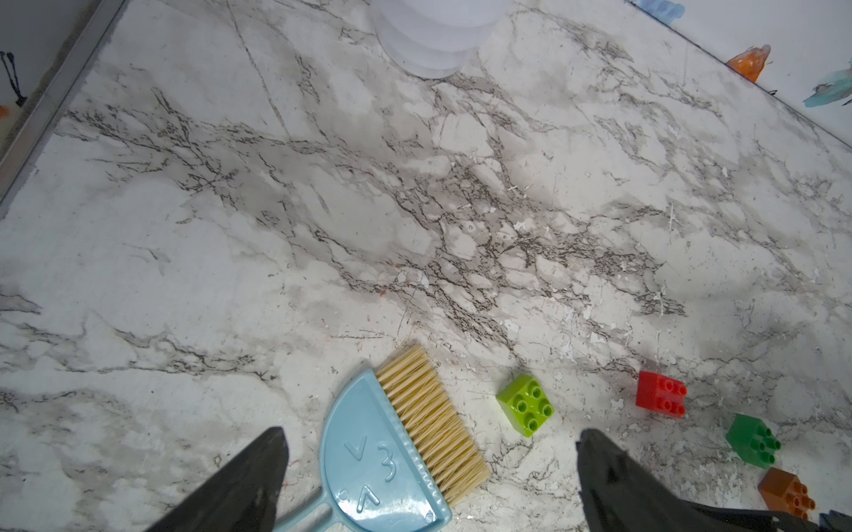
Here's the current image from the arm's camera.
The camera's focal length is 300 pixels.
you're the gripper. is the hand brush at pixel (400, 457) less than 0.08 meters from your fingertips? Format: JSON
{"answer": false}

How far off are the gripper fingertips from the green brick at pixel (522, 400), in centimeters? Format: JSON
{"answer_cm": 16.0}

